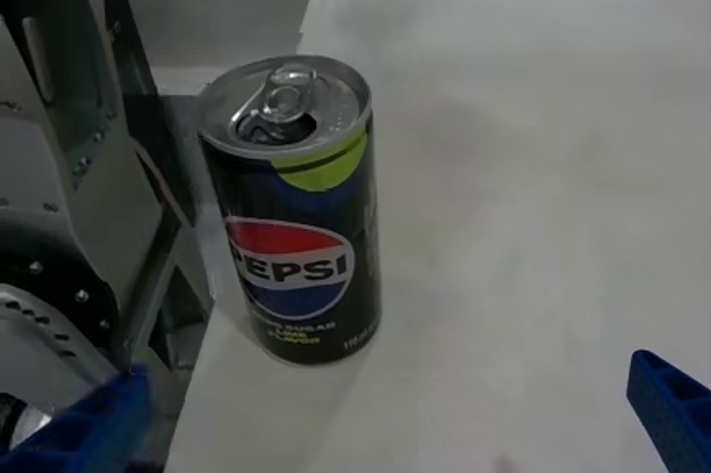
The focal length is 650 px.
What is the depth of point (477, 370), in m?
0.233
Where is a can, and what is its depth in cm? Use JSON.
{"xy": [290, 166], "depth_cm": 17.1}
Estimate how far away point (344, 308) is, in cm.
21.5
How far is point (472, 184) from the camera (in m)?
0.310
